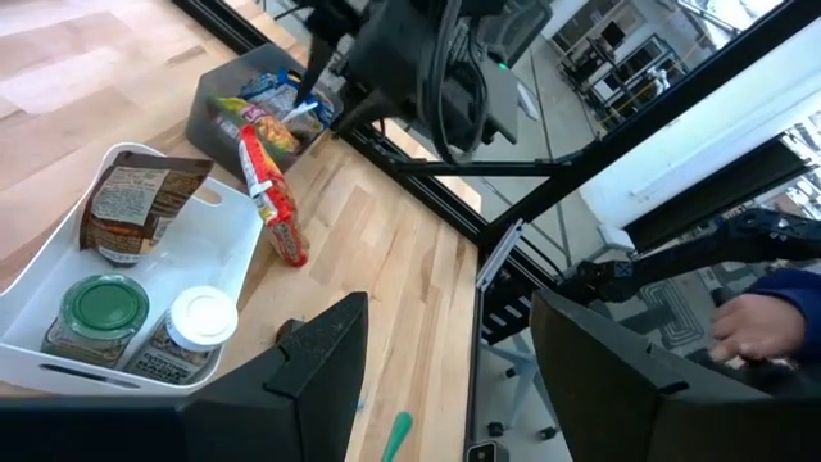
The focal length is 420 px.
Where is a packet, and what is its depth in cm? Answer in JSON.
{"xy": [146, 185], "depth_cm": 33.9}
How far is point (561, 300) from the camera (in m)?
0.098
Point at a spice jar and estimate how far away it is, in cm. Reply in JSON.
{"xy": [104, 309], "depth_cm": 24.9}
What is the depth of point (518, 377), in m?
1.998
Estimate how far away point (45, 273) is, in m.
0.325
